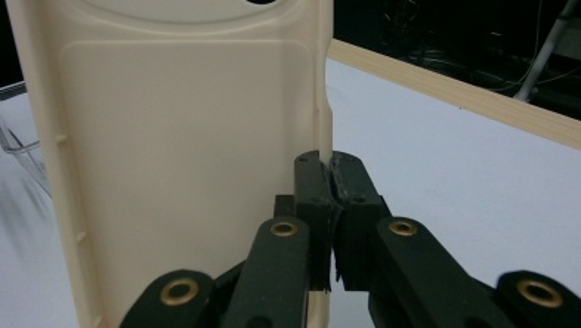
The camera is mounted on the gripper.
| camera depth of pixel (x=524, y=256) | 0.7 feet. |
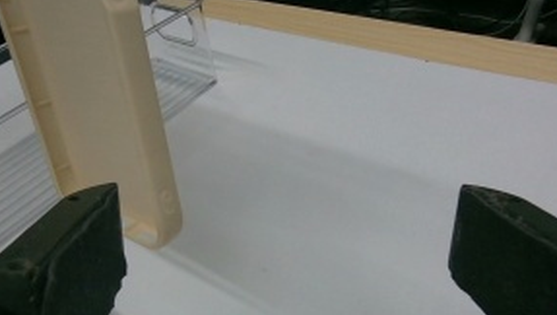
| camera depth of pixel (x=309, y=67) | 1.2 feet. |
